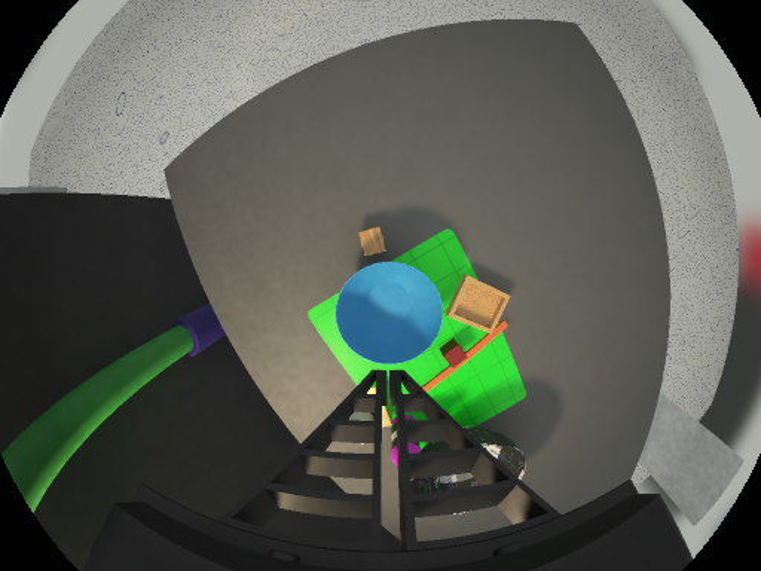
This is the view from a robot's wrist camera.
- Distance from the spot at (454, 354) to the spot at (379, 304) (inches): 6
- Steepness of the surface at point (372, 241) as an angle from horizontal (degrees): 0
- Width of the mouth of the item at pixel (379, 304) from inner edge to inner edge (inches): 6
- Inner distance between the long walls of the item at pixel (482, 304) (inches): 2
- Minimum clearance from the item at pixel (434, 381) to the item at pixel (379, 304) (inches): 4
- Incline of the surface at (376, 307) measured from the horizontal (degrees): 1
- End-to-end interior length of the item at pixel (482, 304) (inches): 3
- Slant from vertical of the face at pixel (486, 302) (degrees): 89
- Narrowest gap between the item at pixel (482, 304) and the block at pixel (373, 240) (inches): 5
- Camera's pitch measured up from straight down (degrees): 11
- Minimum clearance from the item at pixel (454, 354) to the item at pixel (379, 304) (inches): 2
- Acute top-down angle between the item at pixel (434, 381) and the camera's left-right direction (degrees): 43
